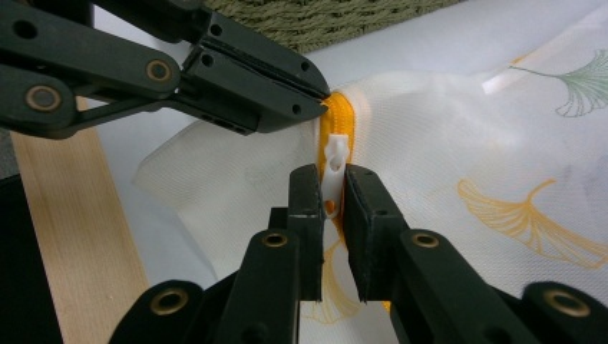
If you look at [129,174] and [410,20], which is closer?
[129,174]

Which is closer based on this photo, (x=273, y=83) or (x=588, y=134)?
(x=273, y=83)

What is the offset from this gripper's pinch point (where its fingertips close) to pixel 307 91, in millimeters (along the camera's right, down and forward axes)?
(-7, -38, 8)

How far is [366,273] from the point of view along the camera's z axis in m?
0.076

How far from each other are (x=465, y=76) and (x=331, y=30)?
3.96 inches

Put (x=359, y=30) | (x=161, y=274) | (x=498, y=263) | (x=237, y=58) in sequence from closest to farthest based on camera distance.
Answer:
(x=237, y=58)
(x=161, y=274)
(x=498, y=263)
(x=359, y=30)

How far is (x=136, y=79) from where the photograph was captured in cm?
8.2

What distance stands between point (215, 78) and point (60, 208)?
5.25 inches

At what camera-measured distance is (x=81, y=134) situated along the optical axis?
0.182 m

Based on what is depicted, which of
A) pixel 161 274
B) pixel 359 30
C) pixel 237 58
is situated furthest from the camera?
pixel 359 30

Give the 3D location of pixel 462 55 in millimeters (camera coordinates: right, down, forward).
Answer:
(121, -89, 235)

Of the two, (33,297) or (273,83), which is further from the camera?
(33,297)

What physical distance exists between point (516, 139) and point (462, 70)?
6.3 cm

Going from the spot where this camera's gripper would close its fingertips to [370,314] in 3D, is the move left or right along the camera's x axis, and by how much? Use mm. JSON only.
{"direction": "right", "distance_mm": 26}

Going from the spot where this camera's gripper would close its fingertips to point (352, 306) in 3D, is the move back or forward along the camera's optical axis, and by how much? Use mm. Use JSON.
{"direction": "forward", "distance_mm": 47}

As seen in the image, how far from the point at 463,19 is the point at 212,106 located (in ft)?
0.775

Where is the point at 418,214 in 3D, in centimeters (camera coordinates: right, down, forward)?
(6.6, 2.4, 17.9)

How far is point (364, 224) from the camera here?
7.5 cm

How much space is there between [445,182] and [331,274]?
0.289ft

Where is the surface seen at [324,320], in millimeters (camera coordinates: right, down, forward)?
(11, 76, 158)

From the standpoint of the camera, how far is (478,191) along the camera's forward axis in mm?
191

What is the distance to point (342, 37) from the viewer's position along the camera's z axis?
21.7 cm

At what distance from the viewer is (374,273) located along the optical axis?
75 millimetres

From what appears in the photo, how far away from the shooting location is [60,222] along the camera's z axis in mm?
167

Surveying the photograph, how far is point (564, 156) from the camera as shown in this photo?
0.696 feet

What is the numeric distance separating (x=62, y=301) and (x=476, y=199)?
23.6 centimetres

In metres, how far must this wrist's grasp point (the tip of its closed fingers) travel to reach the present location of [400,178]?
0.077
